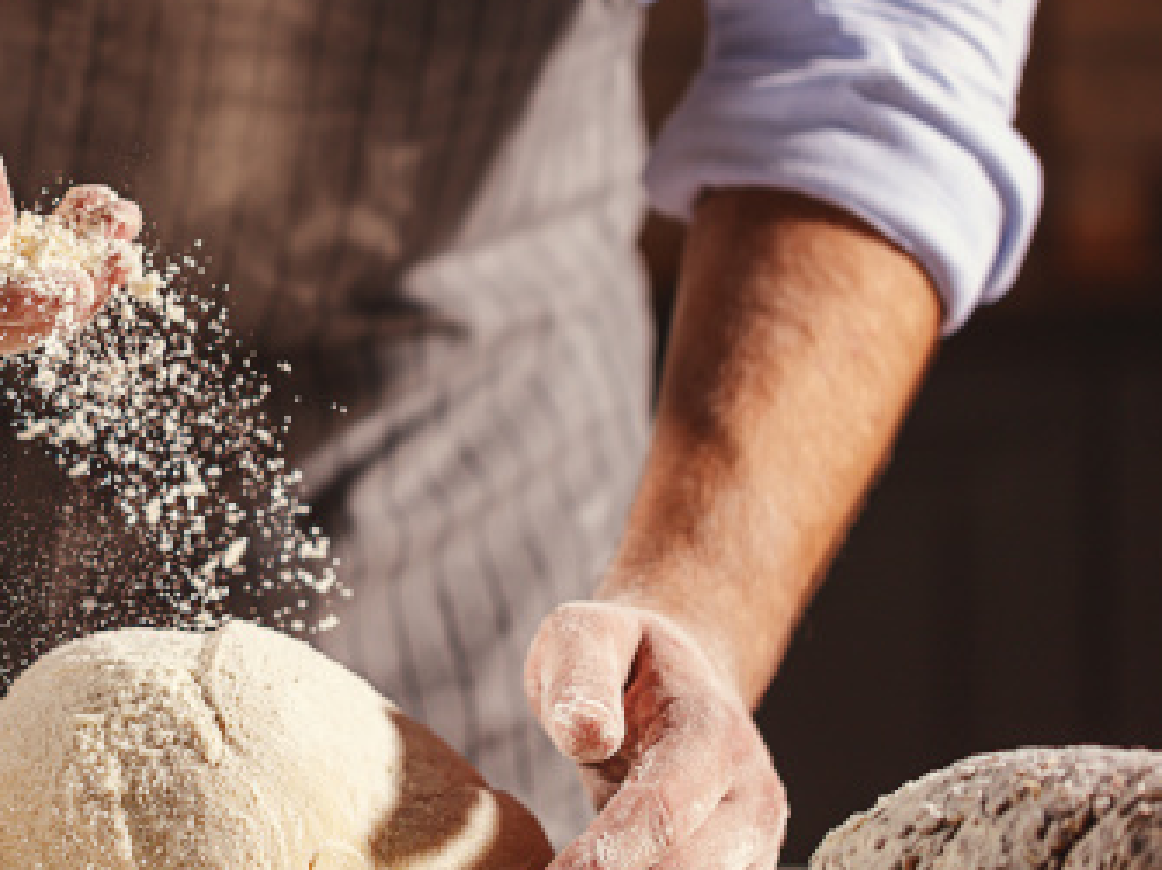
I want to know how far the shirt cuff at (861, 168) is from the camera. (Unit: feet) Roughly is fine. Just the number.
4
What's the z-distance of the spot at pixel (192, 809) from the camera, in feet? Roughly is fine. Just the number.
4
Check: the spot at pixel (1028, 795) nearer than 1 foot to camera?
nope
Where along the depth axis is the spot at pixel (723, 528), counting from the camera, in feet? Roughly is fine. Just the number.
4
Judging from the image, how far is the spot at pixel (518, 556) from the spot at pixel (192, 809), in feet? Roughly is fine. Just the number.
1
Can you tell if the spot at pixel (518, 556) is more than 2.1 feet away from the camera?
yep
